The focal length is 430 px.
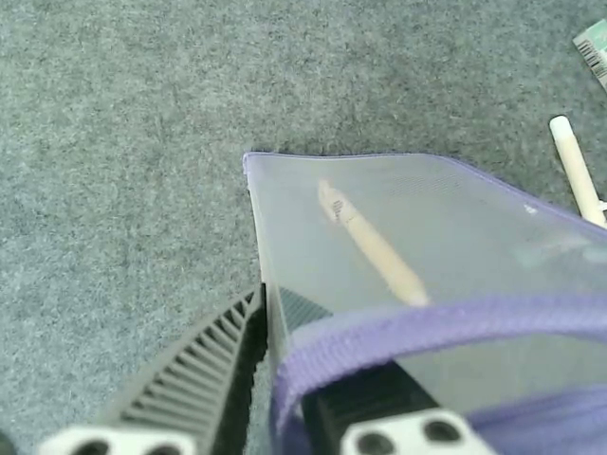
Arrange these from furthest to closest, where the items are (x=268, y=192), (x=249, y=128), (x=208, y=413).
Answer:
(x=249, y=128)
(x=268, y=192)
(x=208, y=413)

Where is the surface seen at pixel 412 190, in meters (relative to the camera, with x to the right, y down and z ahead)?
(0.068, -0.024, 0.265)

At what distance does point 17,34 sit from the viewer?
11.01 inches

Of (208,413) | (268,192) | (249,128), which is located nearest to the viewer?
(208,413)

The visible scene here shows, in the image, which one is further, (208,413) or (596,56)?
(596,56)

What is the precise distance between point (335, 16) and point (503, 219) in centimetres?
17.4

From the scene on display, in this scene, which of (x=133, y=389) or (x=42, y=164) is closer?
(x=133, y=389)

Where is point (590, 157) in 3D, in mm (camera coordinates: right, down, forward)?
(199, -49, 296)

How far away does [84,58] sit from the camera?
281 millimetres

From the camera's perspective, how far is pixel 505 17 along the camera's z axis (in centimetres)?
30.1

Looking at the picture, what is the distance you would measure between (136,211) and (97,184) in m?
0.030

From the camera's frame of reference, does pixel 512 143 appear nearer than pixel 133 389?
No

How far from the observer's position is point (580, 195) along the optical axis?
0.290 m

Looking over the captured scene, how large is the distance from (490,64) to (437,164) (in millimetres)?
84

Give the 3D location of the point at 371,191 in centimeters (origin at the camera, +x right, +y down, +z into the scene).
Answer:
(4.2, -2.3, 26.3)

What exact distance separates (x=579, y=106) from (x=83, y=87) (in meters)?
0.335

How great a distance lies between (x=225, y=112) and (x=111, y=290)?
0.136 m

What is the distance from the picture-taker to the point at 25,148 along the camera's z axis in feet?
0.899

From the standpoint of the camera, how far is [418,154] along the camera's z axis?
289mm

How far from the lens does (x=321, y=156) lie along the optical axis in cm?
28.3

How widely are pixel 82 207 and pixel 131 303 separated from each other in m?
0.069

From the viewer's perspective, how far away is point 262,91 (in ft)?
0.939

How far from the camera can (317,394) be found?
90 mm
